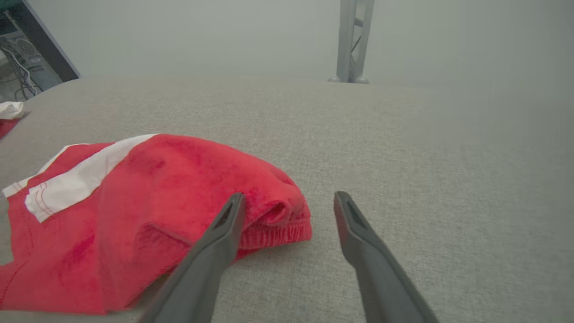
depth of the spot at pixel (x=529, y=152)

220 millimetres.

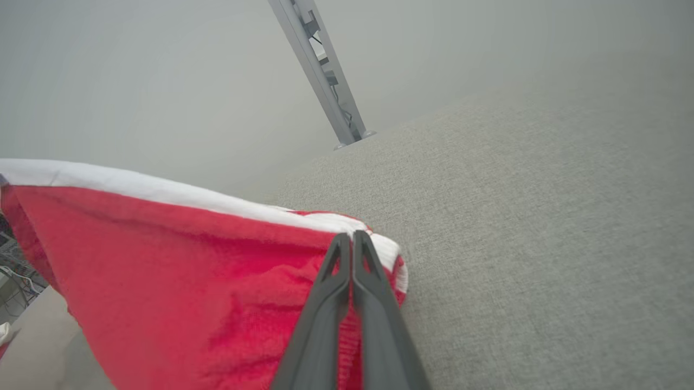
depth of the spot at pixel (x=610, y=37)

506 millimetres.

